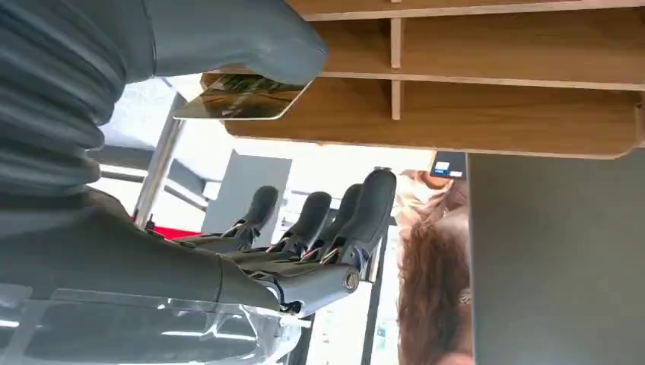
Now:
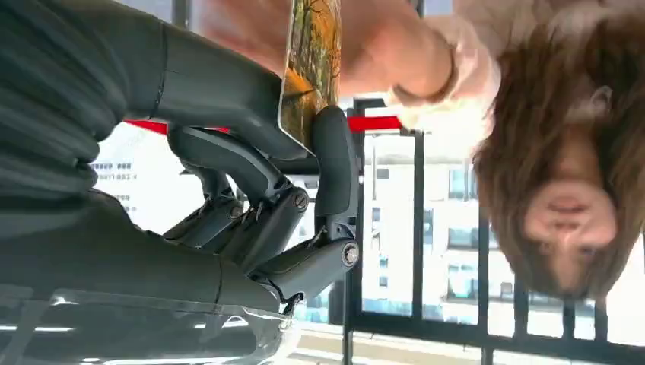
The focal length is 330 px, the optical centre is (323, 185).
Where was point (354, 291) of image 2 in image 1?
out of view
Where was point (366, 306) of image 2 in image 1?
out of view
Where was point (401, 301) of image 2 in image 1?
out of view
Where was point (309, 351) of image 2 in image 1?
out of view
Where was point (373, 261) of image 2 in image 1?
out of view
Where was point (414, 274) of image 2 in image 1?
out of view
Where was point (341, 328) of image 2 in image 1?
out of view
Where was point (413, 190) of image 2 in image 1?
[367, 308]
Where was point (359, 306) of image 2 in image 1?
out of view
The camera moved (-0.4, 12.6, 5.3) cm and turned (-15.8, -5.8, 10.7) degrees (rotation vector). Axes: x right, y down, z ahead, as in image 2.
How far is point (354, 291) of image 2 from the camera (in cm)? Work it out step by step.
In image 1: out of view, so can't triangulate
Depth ≈ 340.9 cm
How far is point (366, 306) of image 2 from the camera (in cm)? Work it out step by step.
In image 1: out of view, so can't triangulate
Depth ≈ 335.2 cm
